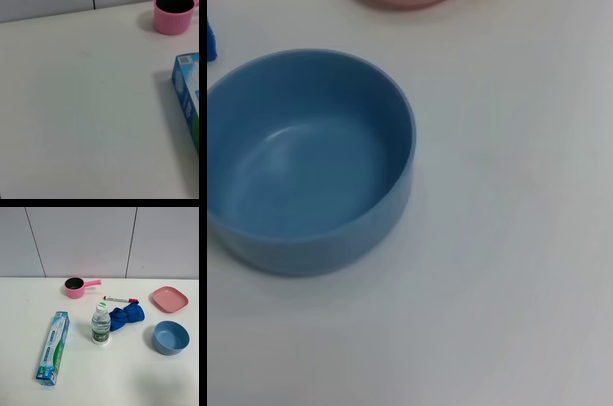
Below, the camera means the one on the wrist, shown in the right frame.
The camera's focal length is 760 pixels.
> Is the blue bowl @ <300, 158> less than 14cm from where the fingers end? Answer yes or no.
no
